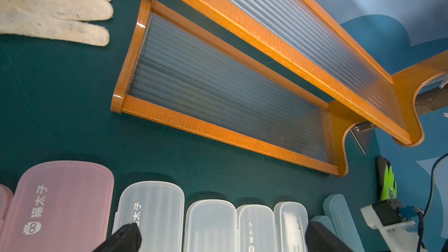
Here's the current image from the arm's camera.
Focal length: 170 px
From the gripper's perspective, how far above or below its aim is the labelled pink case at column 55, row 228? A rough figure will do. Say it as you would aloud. Down by fifty-eight millimetres.
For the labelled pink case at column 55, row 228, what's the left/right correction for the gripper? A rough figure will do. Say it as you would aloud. Left by one hundred fifty-two millimetres.
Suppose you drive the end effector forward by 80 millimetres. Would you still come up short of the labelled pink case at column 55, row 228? No.
